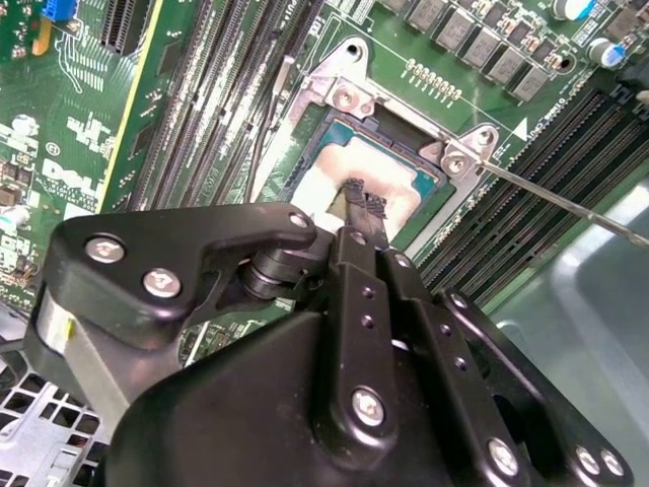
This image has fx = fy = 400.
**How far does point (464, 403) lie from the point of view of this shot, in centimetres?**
Somewhere near 7.3 cm.

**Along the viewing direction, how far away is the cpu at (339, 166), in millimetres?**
Close to 146 mm.

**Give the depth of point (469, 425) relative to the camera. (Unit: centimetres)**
About 6.8 cm.

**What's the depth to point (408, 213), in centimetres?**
It's about 15.5 cm away.

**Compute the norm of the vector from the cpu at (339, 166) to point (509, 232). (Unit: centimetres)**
My estimate is 7.8 cm.

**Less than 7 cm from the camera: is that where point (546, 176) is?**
no

